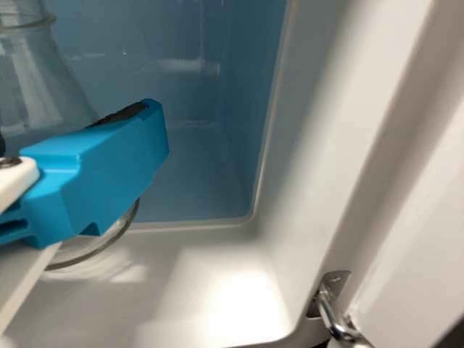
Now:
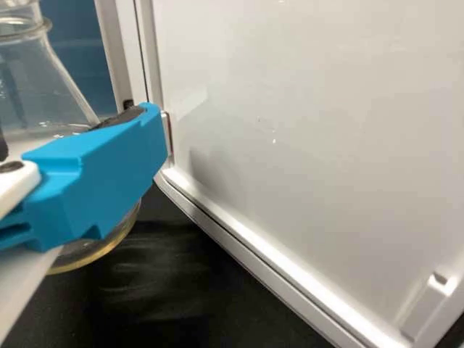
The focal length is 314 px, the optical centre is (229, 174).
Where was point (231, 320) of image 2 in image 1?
out of view
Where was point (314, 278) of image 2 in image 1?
out of view
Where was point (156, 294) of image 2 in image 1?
out of view
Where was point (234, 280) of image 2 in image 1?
out of view
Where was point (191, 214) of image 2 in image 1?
out of view
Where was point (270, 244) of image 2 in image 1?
out of view
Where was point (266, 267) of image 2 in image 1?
out of view
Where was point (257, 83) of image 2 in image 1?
out of view
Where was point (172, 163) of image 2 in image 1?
out of view
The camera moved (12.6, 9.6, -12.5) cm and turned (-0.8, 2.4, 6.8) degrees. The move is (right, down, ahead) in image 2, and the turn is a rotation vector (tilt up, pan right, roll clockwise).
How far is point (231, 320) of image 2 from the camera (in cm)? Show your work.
In image 1: out of view, so can't triangulate
Depth by eye ≈ 19.5 cm
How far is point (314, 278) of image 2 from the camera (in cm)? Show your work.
In image 1: out of view, so can't triangulate
Depth by eye ≈ 17.2 cm
